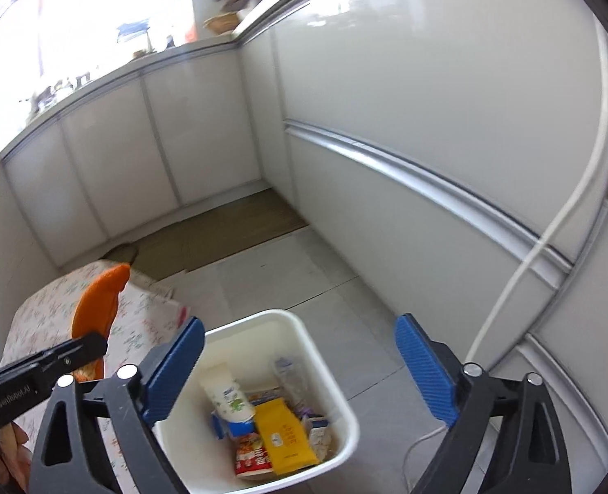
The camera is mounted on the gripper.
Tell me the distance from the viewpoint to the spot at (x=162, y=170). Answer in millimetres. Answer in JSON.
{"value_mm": 897}

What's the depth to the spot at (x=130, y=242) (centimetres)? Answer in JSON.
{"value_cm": 99.6}

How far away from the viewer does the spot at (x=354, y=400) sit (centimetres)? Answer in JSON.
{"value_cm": 44.8}

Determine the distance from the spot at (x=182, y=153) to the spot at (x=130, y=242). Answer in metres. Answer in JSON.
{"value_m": 0.500}

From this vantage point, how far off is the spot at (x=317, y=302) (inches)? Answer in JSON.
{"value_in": 26.2}

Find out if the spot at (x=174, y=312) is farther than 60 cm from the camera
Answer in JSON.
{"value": false}

